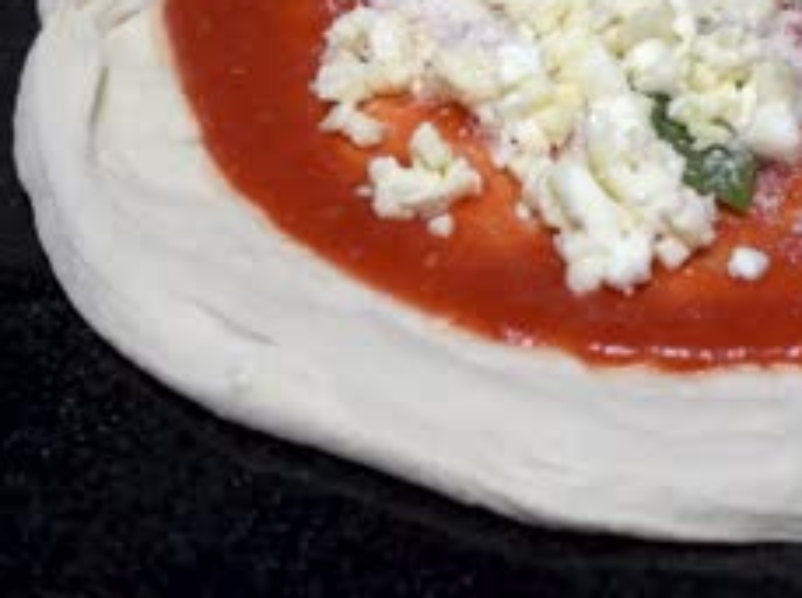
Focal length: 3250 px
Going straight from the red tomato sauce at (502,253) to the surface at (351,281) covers 2.8 centimeters.
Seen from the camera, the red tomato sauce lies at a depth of 60.0 centimeters.
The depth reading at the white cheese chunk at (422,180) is 60.4 centimeters.
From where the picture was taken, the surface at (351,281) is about 59.7 centimeters away.
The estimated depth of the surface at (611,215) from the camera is 59.2 centimeters.
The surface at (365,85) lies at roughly 62.8 centimeters from the camera.
